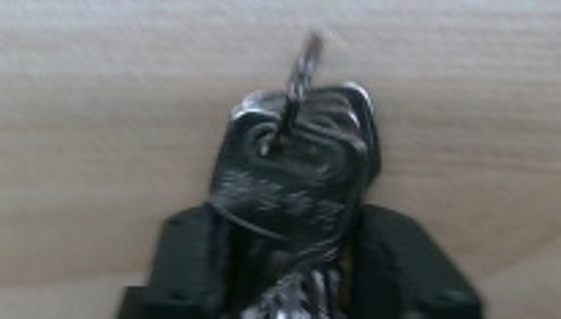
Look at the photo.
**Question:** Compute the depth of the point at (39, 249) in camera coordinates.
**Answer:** 107 millimeters

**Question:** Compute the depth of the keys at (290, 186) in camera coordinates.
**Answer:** 85 millimeters

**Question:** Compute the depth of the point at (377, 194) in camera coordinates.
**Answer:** 99 millimeters

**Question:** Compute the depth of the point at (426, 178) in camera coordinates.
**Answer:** 108 millimeters

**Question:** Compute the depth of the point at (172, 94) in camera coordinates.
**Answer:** 105 millimeters

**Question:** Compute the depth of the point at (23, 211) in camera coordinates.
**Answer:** 107 millimeters

